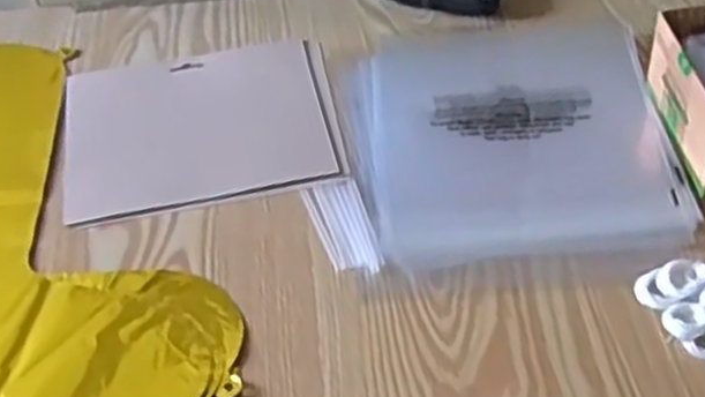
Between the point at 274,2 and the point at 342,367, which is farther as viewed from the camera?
the point at 274,2

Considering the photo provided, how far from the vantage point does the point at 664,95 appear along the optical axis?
65.5 cm

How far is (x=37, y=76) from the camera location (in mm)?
760

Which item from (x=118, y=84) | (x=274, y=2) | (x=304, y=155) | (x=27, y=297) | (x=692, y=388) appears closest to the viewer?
(x=692, y=388)

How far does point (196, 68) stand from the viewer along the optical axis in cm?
75.5

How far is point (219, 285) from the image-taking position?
1.938 feet

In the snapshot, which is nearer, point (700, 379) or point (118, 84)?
point (700, 379)

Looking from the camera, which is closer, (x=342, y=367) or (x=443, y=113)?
(x=342, y=367)

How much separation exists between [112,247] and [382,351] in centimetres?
20.1

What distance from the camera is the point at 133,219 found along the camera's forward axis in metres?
0.638

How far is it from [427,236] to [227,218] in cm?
13.7

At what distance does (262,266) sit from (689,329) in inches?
10.35

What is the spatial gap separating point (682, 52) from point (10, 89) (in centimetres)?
51.7

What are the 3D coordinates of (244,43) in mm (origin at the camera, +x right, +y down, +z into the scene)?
(-92, -132, 782)

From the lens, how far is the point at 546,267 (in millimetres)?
585

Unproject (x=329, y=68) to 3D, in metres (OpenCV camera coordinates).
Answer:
(-0.019, -0.105, 0.742)

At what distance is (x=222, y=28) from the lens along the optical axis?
801mm

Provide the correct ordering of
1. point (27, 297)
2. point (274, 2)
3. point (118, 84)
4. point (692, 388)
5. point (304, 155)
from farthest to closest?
point (274, 2) → point (118, 84) → point (304, 155) → point (27, 297) → point (692, 388)

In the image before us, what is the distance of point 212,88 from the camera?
73.5 cm

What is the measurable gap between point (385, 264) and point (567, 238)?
11.9cm

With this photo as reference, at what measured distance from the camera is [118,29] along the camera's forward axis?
803 millimetres

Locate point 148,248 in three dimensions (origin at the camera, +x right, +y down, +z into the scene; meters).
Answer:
(-0.136, 0.033, 0.618)

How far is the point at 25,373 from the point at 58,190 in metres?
0.159
